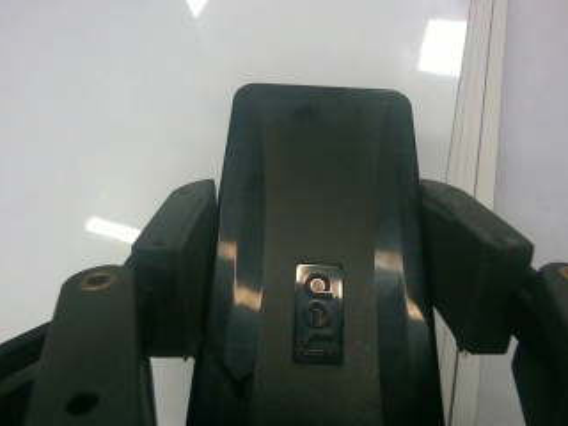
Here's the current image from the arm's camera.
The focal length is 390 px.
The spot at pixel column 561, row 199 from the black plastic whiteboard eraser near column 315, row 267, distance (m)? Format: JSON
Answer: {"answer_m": 0.124}
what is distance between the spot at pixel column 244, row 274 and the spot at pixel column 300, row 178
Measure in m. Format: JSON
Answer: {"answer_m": 0.026}
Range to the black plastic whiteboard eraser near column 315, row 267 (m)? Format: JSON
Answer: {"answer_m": 0.080}
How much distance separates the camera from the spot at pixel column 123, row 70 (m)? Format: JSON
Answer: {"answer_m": 0.190}
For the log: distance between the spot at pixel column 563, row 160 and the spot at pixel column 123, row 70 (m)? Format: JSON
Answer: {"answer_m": 0.203}
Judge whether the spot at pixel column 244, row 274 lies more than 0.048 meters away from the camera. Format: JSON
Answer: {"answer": true}
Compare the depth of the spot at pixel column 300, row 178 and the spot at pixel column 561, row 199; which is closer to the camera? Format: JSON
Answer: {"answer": "spot at pixel column 300, row 178"}
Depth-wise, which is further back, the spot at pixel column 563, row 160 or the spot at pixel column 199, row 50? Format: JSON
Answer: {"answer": "spot at pixel column 199, row 50"}
